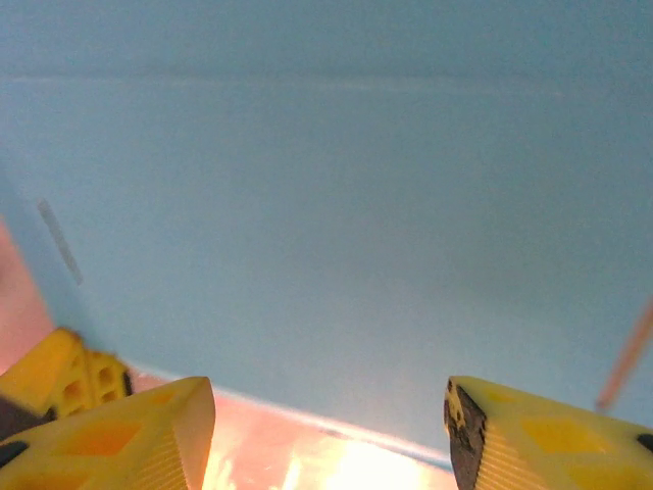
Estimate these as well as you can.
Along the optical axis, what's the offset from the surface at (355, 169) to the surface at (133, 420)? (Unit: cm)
-5.1cm
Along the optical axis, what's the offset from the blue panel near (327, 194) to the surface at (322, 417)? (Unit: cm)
6.4cm
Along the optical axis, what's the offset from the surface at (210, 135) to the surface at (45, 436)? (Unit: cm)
-6.8cm
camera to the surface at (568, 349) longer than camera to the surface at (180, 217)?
No
